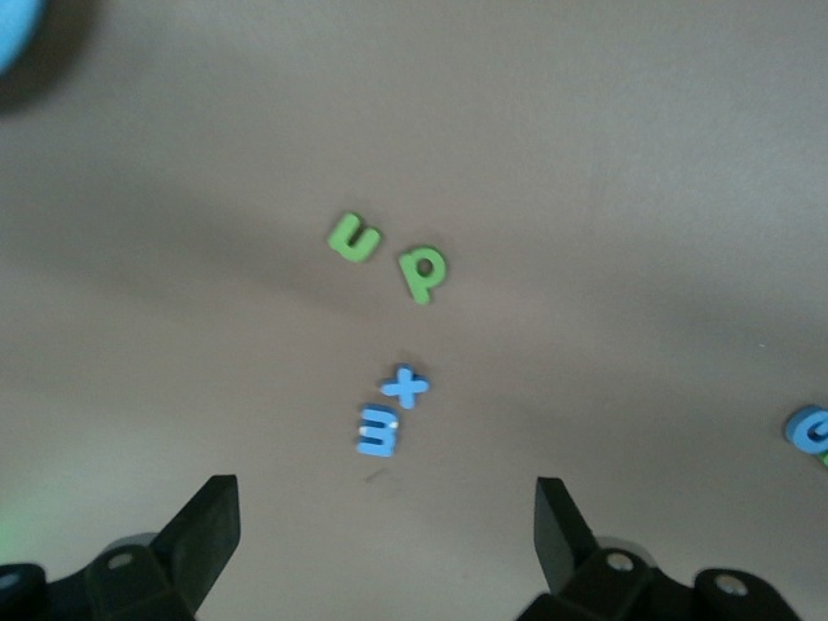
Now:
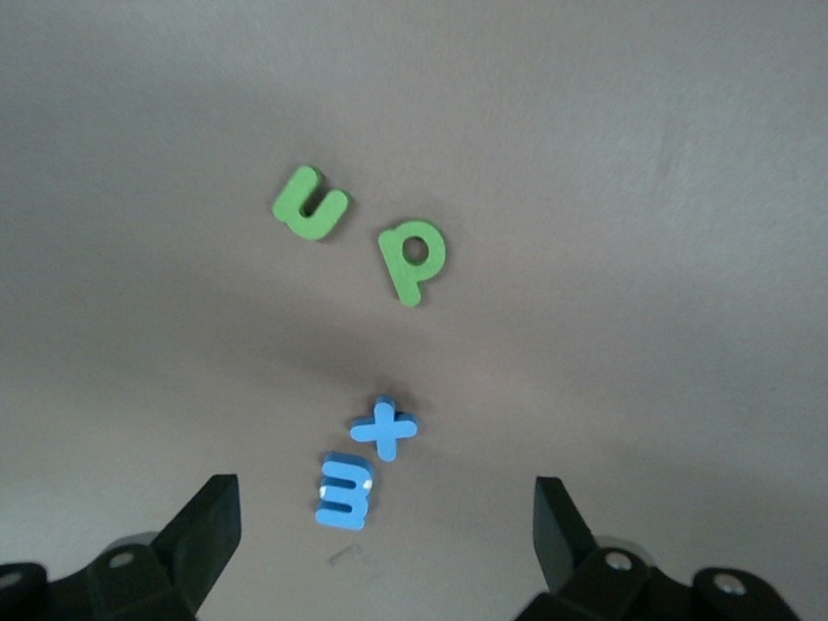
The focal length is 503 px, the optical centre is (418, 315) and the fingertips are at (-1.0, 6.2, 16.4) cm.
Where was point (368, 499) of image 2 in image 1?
[395, 435]
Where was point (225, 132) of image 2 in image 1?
[295, 190]
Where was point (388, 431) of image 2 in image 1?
[408, 388]
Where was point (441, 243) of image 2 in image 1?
[442, 262]
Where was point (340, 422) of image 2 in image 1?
[373, 382]
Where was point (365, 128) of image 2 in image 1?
[390, 187]
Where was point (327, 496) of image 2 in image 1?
[365, 433]
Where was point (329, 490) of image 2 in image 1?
[366, 429]
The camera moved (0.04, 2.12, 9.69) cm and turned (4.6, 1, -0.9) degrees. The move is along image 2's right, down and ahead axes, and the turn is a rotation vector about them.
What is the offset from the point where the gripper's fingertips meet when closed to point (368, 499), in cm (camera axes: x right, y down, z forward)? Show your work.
Same point in image 1: (395, 435)
Lens distortion: small
With the camera's turn undone = (395, 435) rotated by (-4.6, -1, 0.9) degrees = (383, 478)
Shift in y = 478 − 499 = -21 px
Pixels from centre = 478 − 315 = 163 px
Depth = (focal length × move down − pixels from centre × move ahead) ÷ shift = (503 × 2.12 − 163 × 9.69) ÷ (-21) = (1066.36 − 1579.47) ÷ (-21) = -513.11 ÷ (-21) = 24.4 cm
Right of the camera = (x − centre x) × depth ÷ focal length = (368 − 418) × 24.4 ÷ 503 = -2.4 cm
Down from the camera = (y − centre y) × depth ÷ focal length = (499 − 315) × 24.4 ÷ 503 = 8.9 cm
From the fingertips = (right, down, depth) − fingertips = (-2.4, 8.9, 24.4) − (-1.0, 6.2, 16.4) = (-1.4, 2.7, 8.0) cm
Between the fingers? no
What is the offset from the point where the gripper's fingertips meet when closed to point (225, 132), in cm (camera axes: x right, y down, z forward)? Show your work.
Same point in image 1: (295, 190)
Lens distortion: small
With the camera's turn undone = (295, 190) rotated by (-4.6, -1, 0.9) degrees = (289, 230)
Shift in y = 230 − 132 = 98 px
Pixels from centre = 230 − 315 = -85 px
Depth = (focal length × move down − pixels from centre × move ahead) ÷ shift = (503 × 2.12 − (-85) × 9.69) ÷ 98 = (1066.36 − (-823.65)) ÷ 98 = 1890.01 ÷ 98 = 19.3 cm
Right of the camera = (x − centre x) × depth ÷ focal length = (225 − 418) × 19.3 ÷ 503 = -7.4 cm
Down from the camera = (y − centre y) × depth ÷ focal length = (132 − 315) × 19.3 ÷ 503 = -7.0 cm
From the fingertips = (right, down, depth) − fingertips = (-7.4, -7.0, 19.3) − (-1.0, 6.2, 16.4) = (-6.4, -13.2, 2.9) cm
Between the fingers? no
